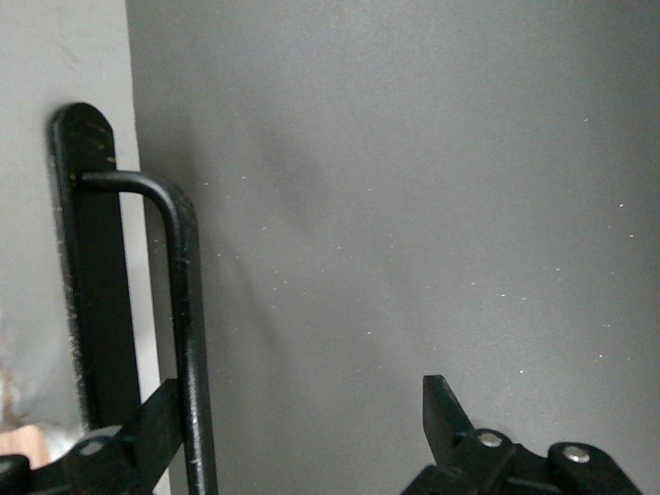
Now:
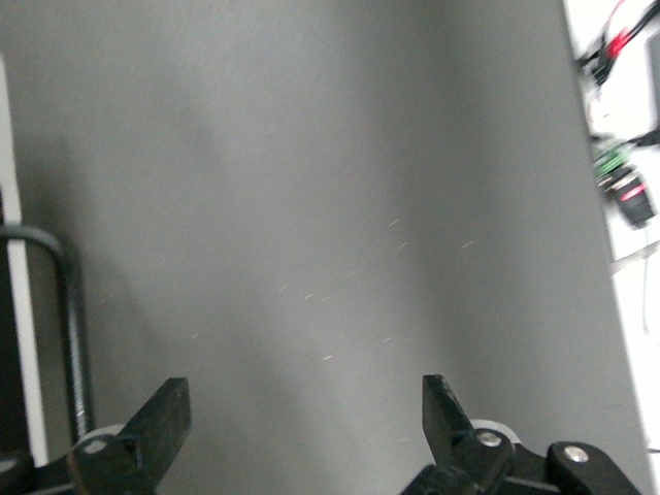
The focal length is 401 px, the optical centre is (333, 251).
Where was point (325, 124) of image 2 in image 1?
[537, 81]
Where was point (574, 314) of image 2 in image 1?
out of view
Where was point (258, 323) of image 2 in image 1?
[439, 324]
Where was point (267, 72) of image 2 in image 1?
[468, 21]
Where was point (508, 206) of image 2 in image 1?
out of view
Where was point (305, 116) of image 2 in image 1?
[512, 72]
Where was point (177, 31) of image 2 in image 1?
out of view
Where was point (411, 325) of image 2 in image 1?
[637, 340]
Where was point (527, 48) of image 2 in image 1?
out of view
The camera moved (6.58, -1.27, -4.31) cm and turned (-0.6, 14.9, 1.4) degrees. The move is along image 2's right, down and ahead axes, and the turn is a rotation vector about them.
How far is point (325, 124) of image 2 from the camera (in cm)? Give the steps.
In image 1: (537, 81)
Lens distortion: small
With the camera's turn undone = (537, 81) rotated by (0.6, -14.9, -1.4) degrees = (416, 88)
Shift in x = 416 - 325 = 91 px
Pixels from centre = 416 - 333 = 83 px
Depth = (focal length * move right - pixels from centre * move ahead) / shift = (401 * 6.58 - 83 * (-4.31)) / 91 = (2638.58 - (-357.73)) / 91 = 2996.31 / 91 = 32.9 cm
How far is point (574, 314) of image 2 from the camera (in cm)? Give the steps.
In image 1: out of view, so can't triangulate
Estimated depth ~ 41.7 cm
